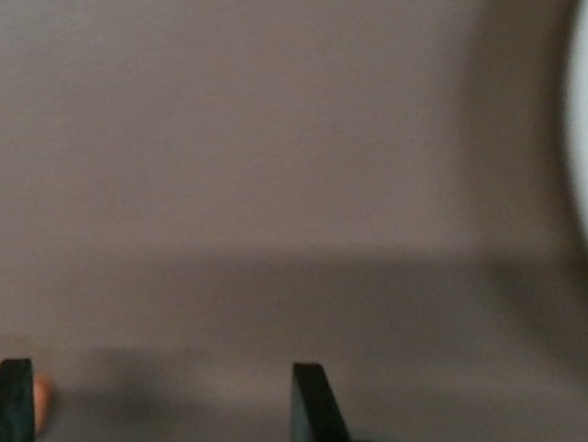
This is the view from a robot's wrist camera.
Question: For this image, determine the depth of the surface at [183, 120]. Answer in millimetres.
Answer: 185

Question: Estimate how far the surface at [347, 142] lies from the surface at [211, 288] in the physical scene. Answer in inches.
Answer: 2.4

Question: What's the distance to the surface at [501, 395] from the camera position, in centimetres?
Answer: 20.9

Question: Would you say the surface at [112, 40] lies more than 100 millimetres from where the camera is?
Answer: Yes

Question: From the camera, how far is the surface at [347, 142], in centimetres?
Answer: 19.2

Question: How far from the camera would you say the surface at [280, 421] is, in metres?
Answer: 0.202

